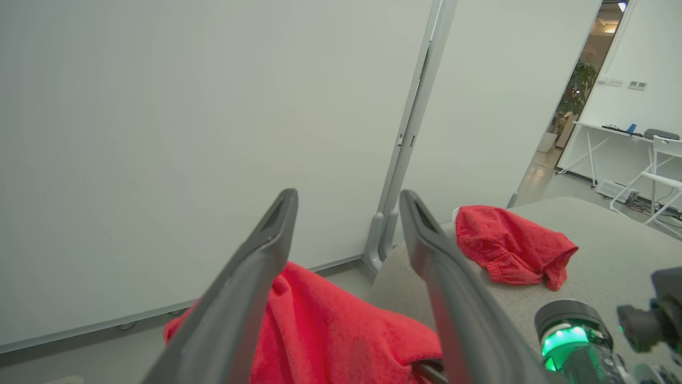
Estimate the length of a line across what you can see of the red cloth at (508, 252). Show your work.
Actual size ≈ 12.5 cm
Edges: (496, 282), (523, 218)
Size in the image = √((523 - 496)² + (282 - 218)²) = 69 px
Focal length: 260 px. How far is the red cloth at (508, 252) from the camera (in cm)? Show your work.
Depth = focal length × actual size / size in the image = 260 × 12.5 / 69 = 47.1 cm
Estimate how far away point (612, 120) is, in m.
3.168
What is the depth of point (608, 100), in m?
3.204
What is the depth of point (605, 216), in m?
0.850
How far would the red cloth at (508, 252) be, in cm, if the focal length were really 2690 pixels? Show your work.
Depth = focal length × actual size / size in the image = 2690 × 12.5 / 69 = 487.3 cm
